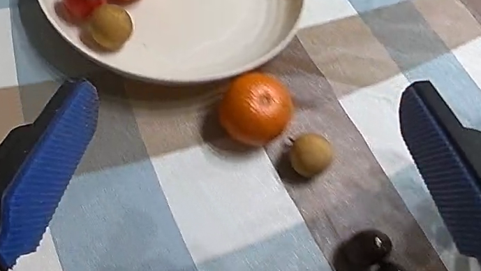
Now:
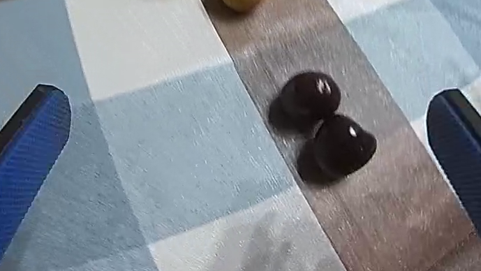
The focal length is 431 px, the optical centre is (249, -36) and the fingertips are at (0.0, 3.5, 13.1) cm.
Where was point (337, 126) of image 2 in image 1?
[389, 270]
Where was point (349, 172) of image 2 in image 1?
out of view
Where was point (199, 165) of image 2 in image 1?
out of view
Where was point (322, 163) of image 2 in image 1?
out of view
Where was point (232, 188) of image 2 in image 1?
out of view
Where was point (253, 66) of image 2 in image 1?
[320, 222]
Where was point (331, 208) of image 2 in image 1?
out of view
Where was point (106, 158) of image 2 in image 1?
out of view
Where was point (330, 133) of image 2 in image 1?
out of view
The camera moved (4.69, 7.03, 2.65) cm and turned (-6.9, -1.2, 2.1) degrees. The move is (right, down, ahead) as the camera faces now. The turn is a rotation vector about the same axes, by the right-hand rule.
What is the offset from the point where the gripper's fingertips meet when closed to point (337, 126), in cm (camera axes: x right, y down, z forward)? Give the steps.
Same point in image 1: (389, 270)
Lens distortion: too large to triangulate
Depth: about 15.9 cm
Right of the camera: about 3.5 cm
Down from the camera: about 6.4 cm
From the fingertips = (right, down, depth) - fingertips = (3.5, 6.4, 15.9) - (0.0, 3.5, 13.1) = (3.5, 2.9, 2.8) cm
If I closed now, would that point be between the fingertips? no
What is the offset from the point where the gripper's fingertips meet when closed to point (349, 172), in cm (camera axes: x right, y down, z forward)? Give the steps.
Same point in image 1: out of view, so can't triangulate
Depth: about 15.2 cm
Right of the camera: about 4.0 cm
Down from the camera: about 8.2 cm
From the fingertips = (right, down, depth) - fingertips = (4.0, 8.2, 15.2) - (0.0, 3.5, 13.1) = (4.0, 4.7, 2.1) cm
If I closed now, would that point be between the fingertips? no
